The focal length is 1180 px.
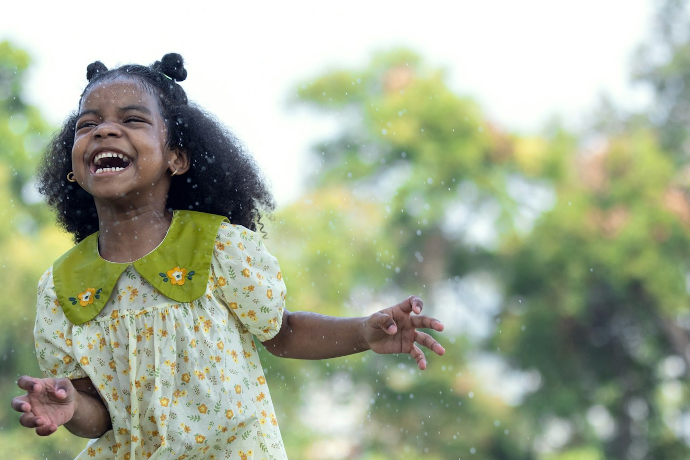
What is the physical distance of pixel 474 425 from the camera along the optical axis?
14.0 m

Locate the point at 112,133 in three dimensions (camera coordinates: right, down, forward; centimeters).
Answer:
(-45, -19, 229)

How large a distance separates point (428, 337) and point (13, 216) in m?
11.6

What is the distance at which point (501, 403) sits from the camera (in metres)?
14.1

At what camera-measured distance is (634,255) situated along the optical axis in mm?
13154

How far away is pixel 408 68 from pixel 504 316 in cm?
321

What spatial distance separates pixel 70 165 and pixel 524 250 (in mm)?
11796

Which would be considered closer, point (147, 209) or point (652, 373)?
point (147, 209)

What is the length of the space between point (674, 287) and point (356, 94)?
14.3 ft

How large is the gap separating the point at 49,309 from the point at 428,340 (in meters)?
0.77

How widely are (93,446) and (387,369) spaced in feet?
34.7

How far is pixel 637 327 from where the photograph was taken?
46.3 feet

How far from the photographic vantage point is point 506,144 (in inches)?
580

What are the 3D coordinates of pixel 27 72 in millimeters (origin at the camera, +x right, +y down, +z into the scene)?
(-3871, -1918, 14210)

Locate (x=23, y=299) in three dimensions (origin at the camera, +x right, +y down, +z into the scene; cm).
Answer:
(-334, 72, 1212)

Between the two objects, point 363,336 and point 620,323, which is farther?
point 620,323

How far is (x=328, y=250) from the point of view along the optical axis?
12380 mm

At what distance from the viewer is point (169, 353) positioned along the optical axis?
224 centimetres

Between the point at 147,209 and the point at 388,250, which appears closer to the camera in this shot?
the point at 147,209

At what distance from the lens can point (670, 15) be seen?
1356 centimetres

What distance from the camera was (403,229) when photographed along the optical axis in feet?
47.4
